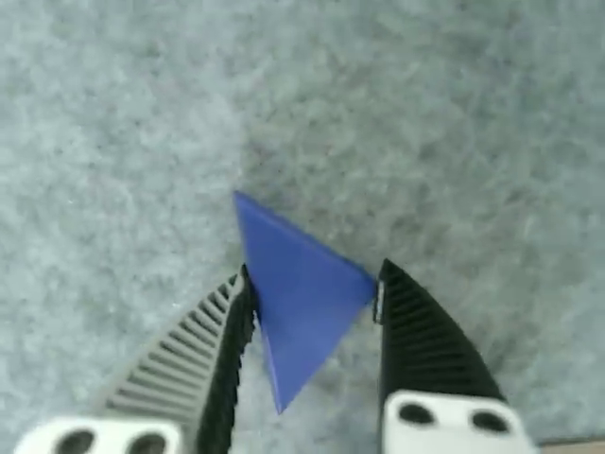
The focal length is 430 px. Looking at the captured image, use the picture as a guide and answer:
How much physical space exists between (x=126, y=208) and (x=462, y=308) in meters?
0.097

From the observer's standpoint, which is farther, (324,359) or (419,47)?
(324,359)

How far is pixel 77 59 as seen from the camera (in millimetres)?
93

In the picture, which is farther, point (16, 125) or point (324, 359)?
point (324, 359)

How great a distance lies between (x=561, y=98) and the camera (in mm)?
102

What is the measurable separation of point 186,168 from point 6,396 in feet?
0.302

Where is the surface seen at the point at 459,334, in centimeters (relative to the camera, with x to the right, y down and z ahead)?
(3.5, 2.4, 9.5)

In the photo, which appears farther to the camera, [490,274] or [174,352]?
[490,274]

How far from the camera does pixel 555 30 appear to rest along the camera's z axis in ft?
0.316

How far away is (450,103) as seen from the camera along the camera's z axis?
0.333 ft

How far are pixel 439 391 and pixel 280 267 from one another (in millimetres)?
49

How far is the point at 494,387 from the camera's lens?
3.21 inches

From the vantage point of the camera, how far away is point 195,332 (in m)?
0.096

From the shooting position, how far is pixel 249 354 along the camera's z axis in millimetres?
127

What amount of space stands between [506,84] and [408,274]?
52 mm

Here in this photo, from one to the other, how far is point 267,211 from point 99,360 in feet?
0.221

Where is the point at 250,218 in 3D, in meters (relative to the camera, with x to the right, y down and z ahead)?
(-0.013, -0.002, 0.106)

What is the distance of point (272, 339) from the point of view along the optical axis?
0.120m

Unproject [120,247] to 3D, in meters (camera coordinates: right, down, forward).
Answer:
(-0.047, 0.005, 0.111)

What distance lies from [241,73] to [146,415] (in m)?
0.072

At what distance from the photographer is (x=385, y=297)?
10.9 cm
